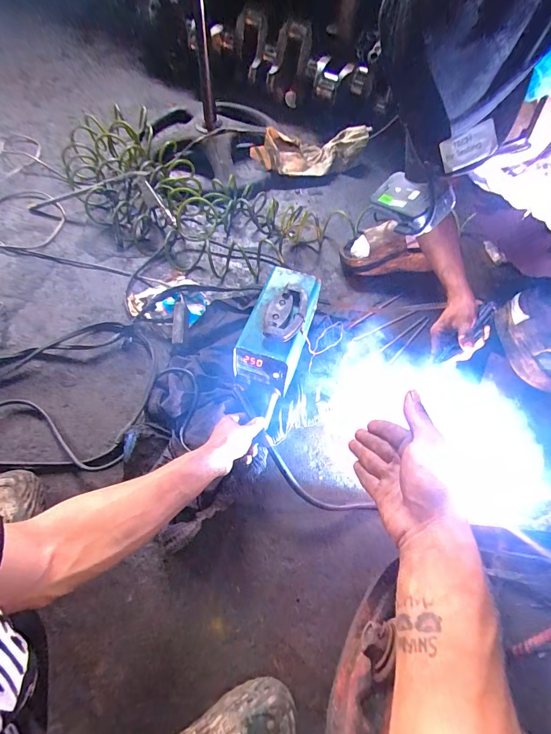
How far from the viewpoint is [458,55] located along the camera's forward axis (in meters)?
0.30

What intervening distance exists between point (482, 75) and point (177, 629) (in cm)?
76.6

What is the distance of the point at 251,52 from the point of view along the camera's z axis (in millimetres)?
1308

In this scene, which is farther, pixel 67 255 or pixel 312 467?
pixel 67 255

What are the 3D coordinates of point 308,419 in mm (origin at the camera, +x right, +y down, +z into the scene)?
(66, 104, 705)

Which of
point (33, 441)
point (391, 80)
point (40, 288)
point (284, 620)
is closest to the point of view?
point (284, 620)

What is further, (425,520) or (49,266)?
(49,266)

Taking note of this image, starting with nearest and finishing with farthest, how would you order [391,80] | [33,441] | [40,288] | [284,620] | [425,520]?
[425,520], [284,620], [33,441], [40,288], [391,80]

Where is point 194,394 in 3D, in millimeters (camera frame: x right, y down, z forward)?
(-157, 53, 689)

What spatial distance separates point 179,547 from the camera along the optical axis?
56.4cm

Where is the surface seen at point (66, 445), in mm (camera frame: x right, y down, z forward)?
(-392, 148, 667)

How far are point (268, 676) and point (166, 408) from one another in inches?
17.63

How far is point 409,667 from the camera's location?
0.740ft

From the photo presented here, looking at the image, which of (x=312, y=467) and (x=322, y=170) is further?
(x=322, y=170)

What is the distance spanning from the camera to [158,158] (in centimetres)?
109.8

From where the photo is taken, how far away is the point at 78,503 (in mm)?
387

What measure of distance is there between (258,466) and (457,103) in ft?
1.84

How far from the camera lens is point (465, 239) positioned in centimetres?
101.9

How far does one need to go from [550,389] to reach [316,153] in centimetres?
93.1

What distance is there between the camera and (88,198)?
37.99 inches

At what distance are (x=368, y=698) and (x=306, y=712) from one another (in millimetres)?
101

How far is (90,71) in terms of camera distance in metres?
1.41

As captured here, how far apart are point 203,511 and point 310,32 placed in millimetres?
1252
